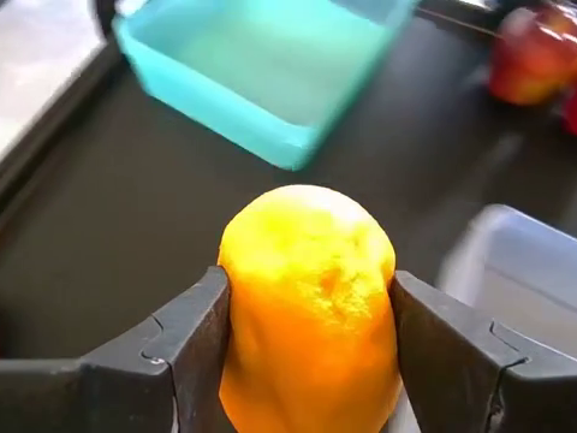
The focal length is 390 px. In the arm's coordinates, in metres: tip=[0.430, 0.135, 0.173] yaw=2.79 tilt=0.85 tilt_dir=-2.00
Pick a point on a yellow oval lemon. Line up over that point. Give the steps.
Yellow oval lemon: pixel (307, 301)
Going straight down, the gripper lands at: (312, 288)
Error right in the image ≈ -0.005 m
Error up in the image ≈ -0.010 m
Image right, in the arm's axes = (cos(yaw), sin(yaw)) = (cos(2.79), sin(2.79)) = (-0.939, 0.344)
Image up, in the arm's axes = (-sin(yaw), cos(yaw)) = (-0.344, -0.939)
Move = error right × image right + error up × image up = -0.005 × (-0.939, 0.344) + (-0.010) × (-0.344, -0.939) = (0.008, 0.008) m
Goal = tip + move = (0.430, 0.135) + (0.008, 0.008) = (0.438, 0.143) m
Distance to move = √(0.008² + 0.008²) = 0.011 m
Lined up already (within 0.02 m)? 0.011 < 0.02, so yes
